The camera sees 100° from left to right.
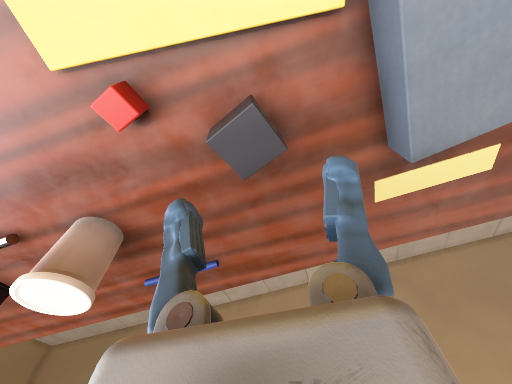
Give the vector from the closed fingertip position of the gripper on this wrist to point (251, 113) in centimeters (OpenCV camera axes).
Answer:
(-0.5, -7.3, 7.4)

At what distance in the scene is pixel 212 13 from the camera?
0.567 ft

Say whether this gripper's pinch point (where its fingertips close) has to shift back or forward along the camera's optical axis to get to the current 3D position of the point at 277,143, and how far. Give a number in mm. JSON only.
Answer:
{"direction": "forward", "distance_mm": 93}

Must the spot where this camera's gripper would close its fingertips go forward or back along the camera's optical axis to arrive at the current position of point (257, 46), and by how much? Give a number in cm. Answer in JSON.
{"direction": "forward", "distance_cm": 7.3}

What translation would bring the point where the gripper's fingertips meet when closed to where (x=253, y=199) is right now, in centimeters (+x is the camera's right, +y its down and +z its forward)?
(-0.4, 1.0, 17.7)

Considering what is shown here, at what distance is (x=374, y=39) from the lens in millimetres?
196

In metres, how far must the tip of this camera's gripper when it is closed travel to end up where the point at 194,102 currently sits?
0.149

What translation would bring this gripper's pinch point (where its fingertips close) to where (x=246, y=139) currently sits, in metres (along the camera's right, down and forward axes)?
(-0.010, -0.052, 0.088)

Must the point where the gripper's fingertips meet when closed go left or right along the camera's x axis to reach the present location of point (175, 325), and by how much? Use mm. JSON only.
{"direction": "left", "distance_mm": 26}

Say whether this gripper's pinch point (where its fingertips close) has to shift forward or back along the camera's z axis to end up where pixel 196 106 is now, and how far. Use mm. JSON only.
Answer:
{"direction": "forward", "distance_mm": 100}

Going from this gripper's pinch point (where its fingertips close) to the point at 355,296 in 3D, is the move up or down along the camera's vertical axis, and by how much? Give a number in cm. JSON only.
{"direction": "down", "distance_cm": 2.7}

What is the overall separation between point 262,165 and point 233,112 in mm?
61

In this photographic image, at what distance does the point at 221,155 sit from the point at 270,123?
0.193ft

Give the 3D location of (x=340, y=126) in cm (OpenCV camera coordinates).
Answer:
(9.7, -7.5, 24.6)

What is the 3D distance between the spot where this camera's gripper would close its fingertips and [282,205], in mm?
191

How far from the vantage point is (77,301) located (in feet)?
0.801

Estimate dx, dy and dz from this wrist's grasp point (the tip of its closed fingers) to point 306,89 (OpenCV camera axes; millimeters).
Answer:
(51, -106, 97)

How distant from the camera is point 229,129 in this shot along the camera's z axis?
204 mm

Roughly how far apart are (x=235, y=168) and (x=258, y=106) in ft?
0.217

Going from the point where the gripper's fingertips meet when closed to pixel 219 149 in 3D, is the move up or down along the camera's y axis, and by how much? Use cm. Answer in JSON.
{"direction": "up", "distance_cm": 4.3}
